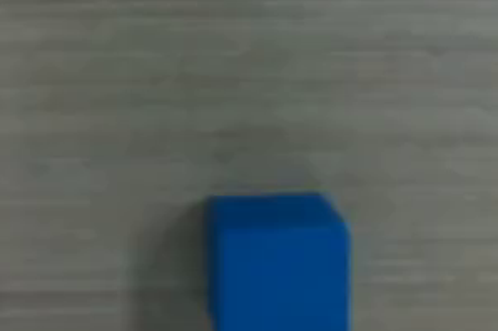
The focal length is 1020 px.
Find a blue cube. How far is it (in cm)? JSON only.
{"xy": [278, 249], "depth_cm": 20.0}
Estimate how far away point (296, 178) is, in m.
0.23
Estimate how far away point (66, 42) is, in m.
0.22
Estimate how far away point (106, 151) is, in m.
0.22
